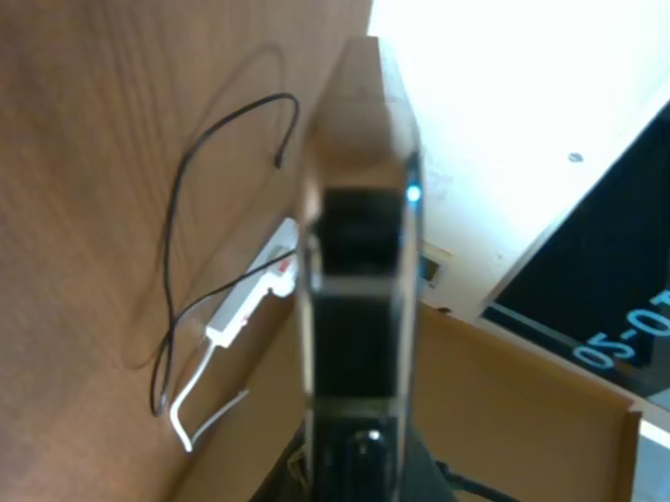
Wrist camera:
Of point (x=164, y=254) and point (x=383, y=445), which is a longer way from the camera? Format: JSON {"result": "point (x=164, y=254)"}
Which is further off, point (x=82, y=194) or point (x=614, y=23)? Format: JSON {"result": "point (x=614, y=23)"}
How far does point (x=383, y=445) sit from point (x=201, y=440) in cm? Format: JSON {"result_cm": 95.9}
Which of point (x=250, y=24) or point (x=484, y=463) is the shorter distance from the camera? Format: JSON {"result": "point (x=250, y=24)"}
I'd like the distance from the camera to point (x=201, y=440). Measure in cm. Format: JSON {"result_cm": 92.5}
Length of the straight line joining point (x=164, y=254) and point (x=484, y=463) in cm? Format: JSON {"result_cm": 79.7}
